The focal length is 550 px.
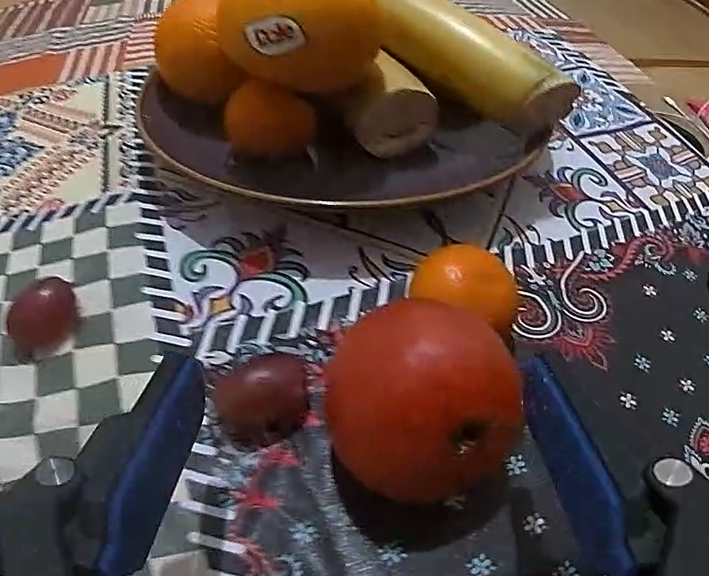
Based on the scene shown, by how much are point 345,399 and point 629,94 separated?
28.9cm

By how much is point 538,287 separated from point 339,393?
10.0 centimetres

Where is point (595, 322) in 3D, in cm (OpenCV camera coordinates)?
(8.4, 1.4, 18.1)

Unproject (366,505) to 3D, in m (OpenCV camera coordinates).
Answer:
(0.003, 0.057, 0.137)

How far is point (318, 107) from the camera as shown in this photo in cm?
21.7

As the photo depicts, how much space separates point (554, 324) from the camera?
0.18 m

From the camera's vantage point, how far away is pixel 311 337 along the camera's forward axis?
0.17 meters

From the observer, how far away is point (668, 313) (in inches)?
7.31

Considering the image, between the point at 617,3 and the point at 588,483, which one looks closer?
the point at 588,483

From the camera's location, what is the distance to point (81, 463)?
0.08m

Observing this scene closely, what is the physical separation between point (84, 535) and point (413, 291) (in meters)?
0.11

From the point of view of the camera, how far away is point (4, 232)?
0.666ft

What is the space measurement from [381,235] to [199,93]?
0.10 m

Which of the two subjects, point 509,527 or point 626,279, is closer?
point 509,527

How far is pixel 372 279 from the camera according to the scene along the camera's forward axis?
0.19m

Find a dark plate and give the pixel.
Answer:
(438, 177)

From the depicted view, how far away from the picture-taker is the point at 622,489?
7.2 centimetres

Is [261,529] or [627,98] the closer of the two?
[261,529]

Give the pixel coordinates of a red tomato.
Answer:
(422,403)
